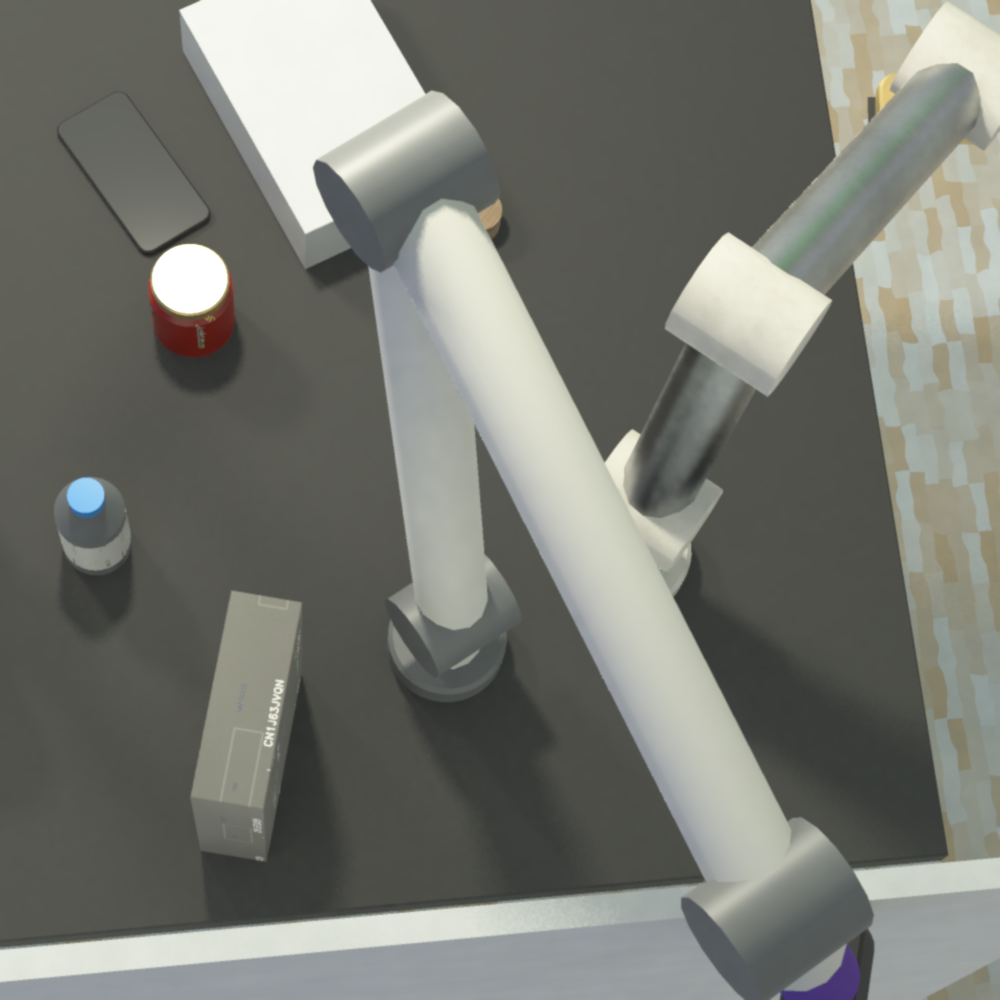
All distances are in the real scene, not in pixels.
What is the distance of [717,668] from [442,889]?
30.8 centimetres

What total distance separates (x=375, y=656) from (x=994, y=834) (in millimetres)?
1208

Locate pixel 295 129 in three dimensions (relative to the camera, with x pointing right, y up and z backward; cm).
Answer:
(-18.1, 32.9, -221.4)

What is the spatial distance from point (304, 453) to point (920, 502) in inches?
48.70

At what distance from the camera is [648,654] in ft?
4.755

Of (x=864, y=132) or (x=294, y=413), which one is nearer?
(x=864, y=132)

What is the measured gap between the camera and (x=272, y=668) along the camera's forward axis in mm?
1910

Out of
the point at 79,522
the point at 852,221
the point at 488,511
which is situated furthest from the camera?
the point at 488,511

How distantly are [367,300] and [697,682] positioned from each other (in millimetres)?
878

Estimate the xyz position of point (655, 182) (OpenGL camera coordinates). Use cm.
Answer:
(14.4, 29.4, -231.1)

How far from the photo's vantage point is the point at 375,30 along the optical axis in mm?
2251

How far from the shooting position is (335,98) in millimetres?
2227

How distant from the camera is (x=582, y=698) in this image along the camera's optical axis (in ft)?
7.052

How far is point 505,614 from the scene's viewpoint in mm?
2030

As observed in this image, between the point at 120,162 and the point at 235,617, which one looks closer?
the point at 235,617

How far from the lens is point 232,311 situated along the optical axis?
2189 millimetres

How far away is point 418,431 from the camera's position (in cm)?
171.7
